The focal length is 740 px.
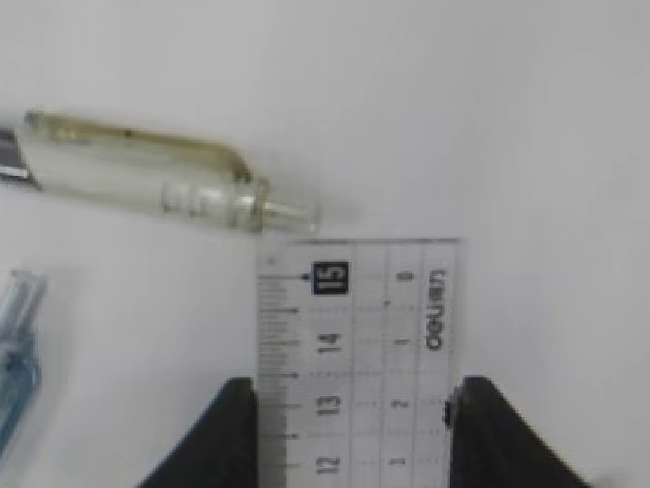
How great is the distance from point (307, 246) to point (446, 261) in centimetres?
3.0

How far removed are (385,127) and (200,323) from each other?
56 millimetres

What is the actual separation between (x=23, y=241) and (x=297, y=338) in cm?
5.9

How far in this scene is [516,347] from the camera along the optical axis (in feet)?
0.52

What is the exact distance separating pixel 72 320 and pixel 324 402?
2.16 inches

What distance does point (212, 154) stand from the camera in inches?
5.77

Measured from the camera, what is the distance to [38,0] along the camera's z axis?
149 mm

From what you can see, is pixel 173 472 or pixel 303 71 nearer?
pixel 173 472

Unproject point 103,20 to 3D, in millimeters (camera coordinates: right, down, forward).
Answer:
(-44, -44, 150)

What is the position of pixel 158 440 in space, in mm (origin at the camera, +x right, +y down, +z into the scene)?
(-35, 42, 159)

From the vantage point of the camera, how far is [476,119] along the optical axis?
15.2 centimetres

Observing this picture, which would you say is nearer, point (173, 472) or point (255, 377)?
point (173, 472)

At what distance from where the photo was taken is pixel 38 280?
154mm

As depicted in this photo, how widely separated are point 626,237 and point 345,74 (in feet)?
0.23

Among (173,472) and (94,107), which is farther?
(94,107)

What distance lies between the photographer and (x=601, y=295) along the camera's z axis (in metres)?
0.16

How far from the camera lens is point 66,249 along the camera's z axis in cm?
15.4

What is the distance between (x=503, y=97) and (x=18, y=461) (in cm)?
12.7

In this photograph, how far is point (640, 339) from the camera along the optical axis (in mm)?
158

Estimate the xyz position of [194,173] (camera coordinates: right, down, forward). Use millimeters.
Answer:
(-25, -14, 144)

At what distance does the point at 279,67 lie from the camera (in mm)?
151
